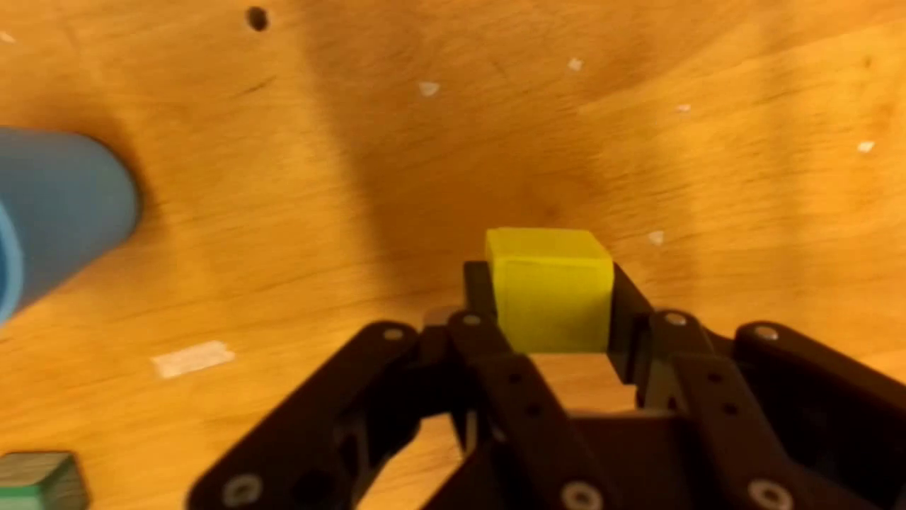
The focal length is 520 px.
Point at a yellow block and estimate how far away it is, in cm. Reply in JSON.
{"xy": [555, 304], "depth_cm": 15.0}
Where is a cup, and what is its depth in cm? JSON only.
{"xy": [66, 191], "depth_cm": 19.3}
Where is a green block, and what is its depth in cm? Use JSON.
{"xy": [42, 481], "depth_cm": 27.1}
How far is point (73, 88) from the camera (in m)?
0.227
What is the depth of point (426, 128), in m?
0.228
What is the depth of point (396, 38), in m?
0.217
